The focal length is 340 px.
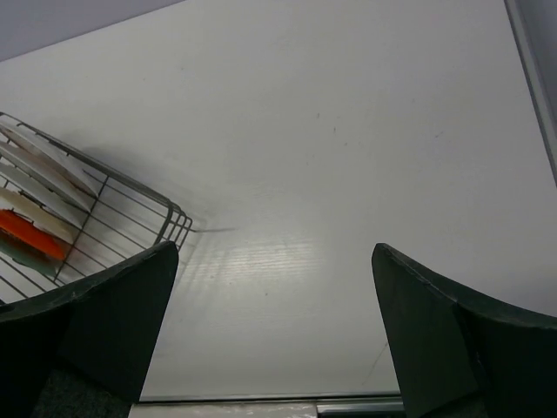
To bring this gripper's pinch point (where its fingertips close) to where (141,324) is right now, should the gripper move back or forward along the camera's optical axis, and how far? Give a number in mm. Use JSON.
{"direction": "back", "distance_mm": 33}

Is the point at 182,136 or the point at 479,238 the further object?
the point at 182,136

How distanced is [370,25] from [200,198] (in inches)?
15.31

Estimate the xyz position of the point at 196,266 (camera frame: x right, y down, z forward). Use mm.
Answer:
(-134, 93, 542)

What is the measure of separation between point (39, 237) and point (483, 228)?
637mm

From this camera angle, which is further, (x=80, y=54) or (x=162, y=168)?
(x=80, y=54)

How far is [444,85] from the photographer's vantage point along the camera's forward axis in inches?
19.23

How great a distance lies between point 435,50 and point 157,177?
0.488 meters

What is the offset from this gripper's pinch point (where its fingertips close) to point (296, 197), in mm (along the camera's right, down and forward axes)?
(29, -34, 368)

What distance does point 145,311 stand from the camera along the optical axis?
0.120 m

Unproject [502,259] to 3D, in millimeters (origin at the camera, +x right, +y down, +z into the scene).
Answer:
(282, 67, 428)

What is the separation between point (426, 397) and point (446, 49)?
538 mm

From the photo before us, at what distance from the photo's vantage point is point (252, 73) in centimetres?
58.1

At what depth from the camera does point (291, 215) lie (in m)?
0.514

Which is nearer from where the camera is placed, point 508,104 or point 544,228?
point 544,228

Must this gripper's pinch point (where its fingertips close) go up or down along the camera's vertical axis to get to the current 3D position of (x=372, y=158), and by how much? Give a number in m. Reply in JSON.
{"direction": "up", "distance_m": 0.090}

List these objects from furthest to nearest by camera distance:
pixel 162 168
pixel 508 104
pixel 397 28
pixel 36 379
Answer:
pixel 162 168
pixel 397 28
pixel 508 104
pixel 36 379

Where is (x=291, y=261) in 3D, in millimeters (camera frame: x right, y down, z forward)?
(15, 80, 502)

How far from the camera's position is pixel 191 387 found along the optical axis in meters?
0.512

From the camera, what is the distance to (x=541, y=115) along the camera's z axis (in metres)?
0.453

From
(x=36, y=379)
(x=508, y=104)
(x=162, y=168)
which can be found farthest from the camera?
(x=162, y=168)

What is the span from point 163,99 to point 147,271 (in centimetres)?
57.2

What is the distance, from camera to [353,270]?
47.5cm

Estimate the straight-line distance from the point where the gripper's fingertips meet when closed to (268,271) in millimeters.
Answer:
367

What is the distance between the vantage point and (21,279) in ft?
2.047

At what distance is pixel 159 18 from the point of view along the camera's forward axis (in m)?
0.663
